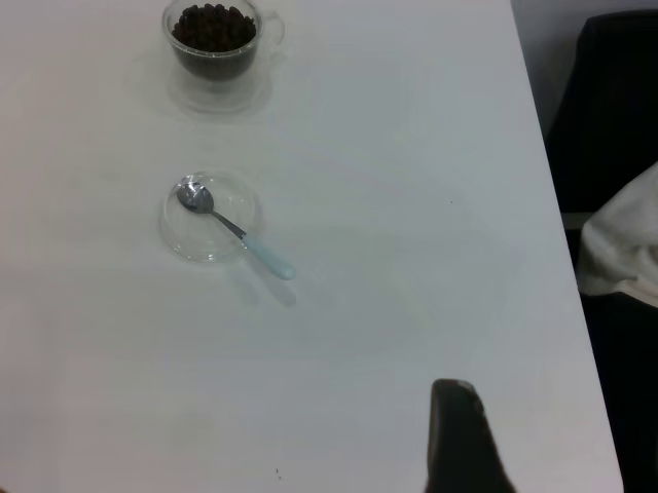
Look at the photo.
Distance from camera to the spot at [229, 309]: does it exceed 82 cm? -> no
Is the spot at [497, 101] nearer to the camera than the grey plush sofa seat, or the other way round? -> grey plush sofa seat not found
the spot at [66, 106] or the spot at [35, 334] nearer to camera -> the spot at [35, 334]
